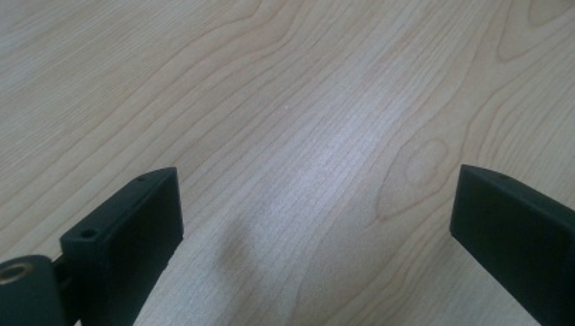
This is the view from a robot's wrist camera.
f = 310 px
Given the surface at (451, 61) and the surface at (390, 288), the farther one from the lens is the surface at (451, 61).
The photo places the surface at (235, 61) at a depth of 158 mm.
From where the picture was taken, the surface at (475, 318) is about 108 mm away.
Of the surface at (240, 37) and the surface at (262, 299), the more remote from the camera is the surface at (240, 37).
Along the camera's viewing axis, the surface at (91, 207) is 134 mm out.
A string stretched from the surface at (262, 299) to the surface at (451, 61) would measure 137 mm.
